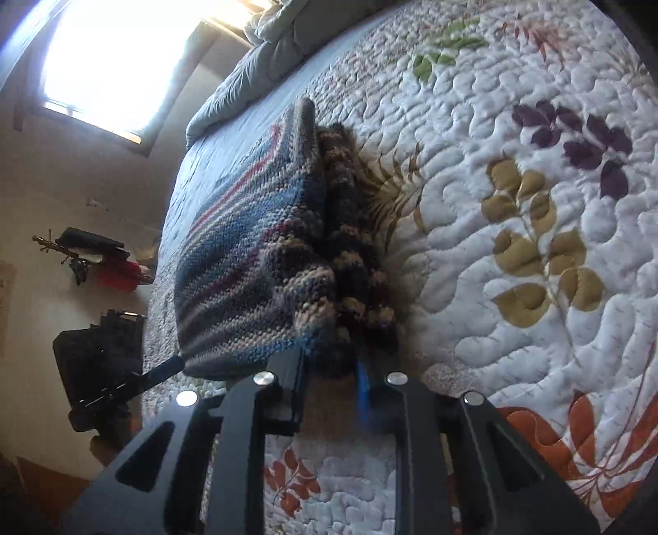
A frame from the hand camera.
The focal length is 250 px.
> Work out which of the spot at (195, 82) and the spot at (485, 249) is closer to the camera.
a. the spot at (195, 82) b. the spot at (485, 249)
b
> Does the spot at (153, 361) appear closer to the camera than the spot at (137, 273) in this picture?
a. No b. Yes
b
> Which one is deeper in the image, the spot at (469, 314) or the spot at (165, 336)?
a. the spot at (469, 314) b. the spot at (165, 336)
b
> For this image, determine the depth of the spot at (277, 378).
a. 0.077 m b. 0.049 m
a
